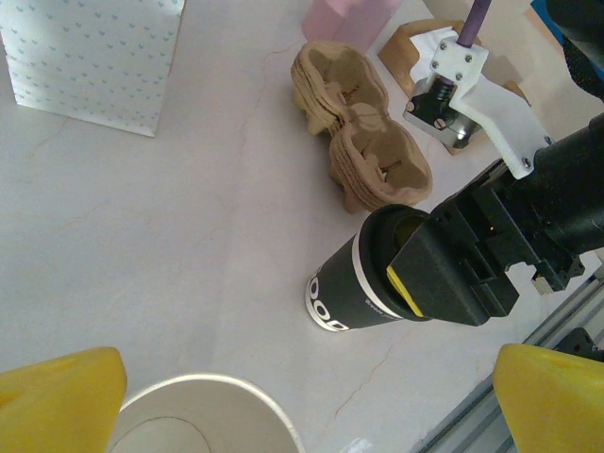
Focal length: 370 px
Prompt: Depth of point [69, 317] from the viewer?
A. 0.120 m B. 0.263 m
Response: B

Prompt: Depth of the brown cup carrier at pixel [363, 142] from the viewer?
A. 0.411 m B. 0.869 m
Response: A

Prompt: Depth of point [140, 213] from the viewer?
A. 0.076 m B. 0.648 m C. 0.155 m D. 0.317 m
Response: D

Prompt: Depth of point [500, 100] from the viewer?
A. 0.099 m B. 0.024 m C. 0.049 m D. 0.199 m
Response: D

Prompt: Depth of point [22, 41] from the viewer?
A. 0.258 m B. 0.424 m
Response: A

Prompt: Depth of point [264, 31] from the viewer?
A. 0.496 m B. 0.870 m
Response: A

